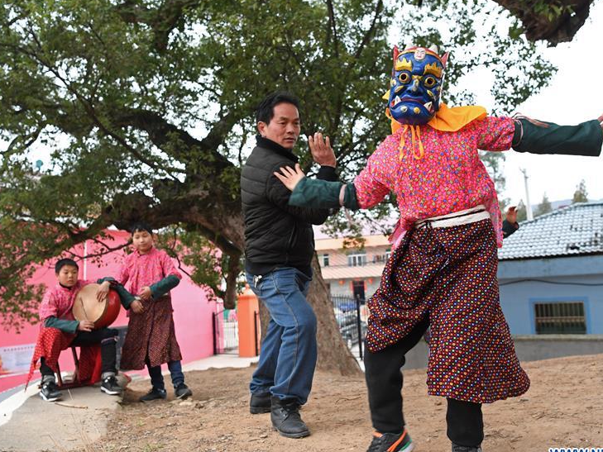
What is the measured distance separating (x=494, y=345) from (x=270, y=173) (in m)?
1.58

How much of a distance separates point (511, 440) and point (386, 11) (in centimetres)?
593

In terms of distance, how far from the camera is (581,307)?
1259cm

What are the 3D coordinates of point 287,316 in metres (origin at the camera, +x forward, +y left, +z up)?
(3.30, 0.08, -0.52)

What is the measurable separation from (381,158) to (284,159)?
887 mm

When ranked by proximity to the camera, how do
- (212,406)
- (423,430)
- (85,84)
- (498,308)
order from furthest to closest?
(85,84) > (212,406) > (423,430) > (498,308)

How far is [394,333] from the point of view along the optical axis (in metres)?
2.52

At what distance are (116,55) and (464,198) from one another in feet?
14.7

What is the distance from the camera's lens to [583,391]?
3.71m

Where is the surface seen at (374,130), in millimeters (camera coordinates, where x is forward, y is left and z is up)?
(6750, -855, 1117)

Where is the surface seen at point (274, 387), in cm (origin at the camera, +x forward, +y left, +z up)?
(332, 16, -93)

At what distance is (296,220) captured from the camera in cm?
340

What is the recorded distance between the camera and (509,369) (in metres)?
2.37

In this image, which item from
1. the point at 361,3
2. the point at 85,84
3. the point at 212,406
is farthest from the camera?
the point at 361,3

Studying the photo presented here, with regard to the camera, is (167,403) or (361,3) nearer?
(167,403)

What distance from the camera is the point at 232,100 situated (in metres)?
6.50

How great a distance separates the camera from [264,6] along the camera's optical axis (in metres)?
5.56

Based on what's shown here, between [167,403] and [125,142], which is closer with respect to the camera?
[167,403]

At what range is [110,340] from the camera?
5342 millimetres

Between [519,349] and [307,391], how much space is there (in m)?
7.64

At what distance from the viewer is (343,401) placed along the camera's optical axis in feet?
13.8

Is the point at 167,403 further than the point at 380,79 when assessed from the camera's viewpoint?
No

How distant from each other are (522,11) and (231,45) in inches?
106
